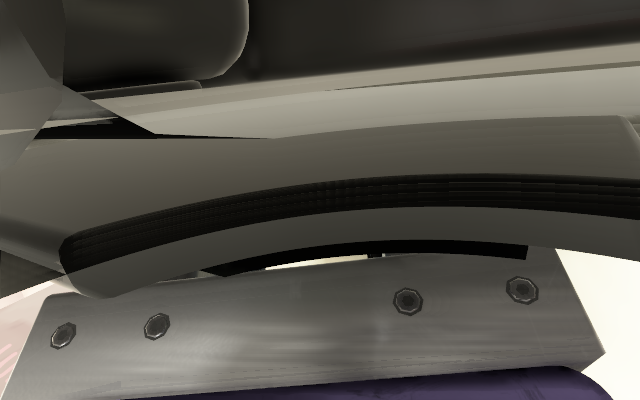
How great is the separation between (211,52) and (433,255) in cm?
10.5

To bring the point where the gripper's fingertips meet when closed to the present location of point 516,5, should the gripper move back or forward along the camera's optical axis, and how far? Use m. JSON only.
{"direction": "back", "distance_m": 0.021}

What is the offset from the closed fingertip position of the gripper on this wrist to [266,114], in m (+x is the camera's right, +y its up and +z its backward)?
(0.001, -0.013, 0.098)

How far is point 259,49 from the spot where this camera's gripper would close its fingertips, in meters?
0.056

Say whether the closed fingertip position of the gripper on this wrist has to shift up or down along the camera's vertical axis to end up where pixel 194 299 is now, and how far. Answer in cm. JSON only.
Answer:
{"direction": "down", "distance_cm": 3.8}

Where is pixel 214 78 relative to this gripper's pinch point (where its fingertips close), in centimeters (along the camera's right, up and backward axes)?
(-3.5, 2.7, -1.7)

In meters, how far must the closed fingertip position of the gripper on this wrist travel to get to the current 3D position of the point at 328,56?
0.038

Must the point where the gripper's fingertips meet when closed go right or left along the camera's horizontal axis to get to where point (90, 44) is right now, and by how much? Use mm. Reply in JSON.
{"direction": "left", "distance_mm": 53}

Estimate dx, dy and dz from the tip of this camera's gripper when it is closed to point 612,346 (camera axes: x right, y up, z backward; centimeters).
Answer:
(10.6, -7.0, -0.2)

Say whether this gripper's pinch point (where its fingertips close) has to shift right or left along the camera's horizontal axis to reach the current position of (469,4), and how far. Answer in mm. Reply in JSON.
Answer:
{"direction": "right", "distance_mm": 50}

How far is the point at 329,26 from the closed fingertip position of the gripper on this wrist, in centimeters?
4.6

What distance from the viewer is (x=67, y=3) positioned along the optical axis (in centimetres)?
8.9

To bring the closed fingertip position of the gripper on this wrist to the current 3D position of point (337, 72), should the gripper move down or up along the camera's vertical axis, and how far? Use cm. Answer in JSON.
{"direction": "up", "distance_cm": 2.6}

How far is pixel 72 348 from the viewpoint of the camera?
0.067 meters

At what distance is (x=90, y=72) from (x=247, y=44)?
7.2cm

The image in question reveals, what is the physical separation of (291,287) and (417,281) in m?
0.022

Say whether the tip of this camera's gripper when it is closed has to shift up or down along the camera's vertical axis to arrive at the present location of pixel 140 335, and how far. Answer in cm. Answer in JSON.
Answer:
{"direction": "down", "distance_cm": 4.3}

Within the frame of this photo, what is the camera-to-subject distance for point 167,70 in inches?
4.81

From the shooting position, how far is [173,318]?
0.220 feet

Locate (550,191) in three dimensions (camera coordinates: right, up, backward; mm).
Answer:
(12, 0, -19)
